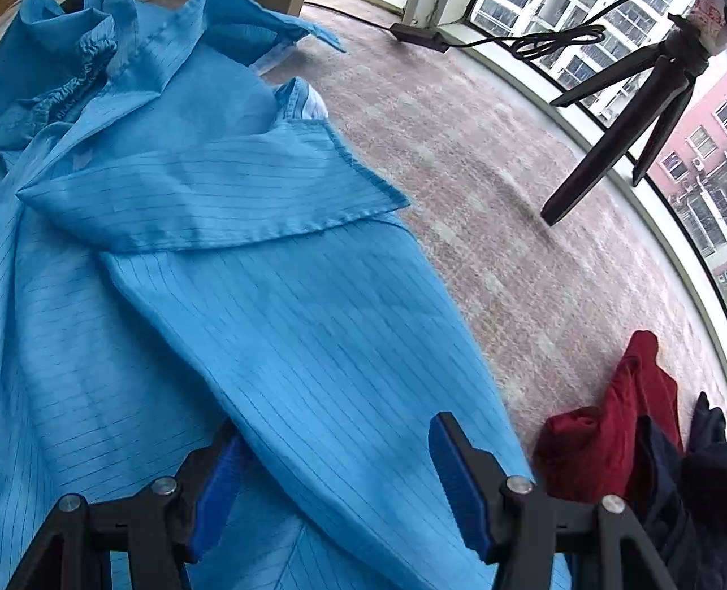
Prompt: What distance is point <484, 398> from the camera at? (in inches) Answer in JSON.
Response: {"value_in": 5.2}

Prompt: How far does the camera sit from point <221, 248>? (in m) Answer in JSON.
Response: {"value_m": 0.136}

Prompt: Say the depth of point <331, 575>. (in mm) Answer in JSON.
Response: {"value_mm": 92}

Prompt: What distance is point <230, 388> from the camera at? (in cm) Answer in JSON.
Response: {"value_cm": 10.2}

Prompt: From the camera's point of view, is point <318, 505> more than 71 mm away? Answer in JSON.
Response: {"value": true}

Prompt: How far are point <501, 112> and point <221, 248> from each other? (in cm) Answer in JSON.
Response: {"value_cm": 31.4}

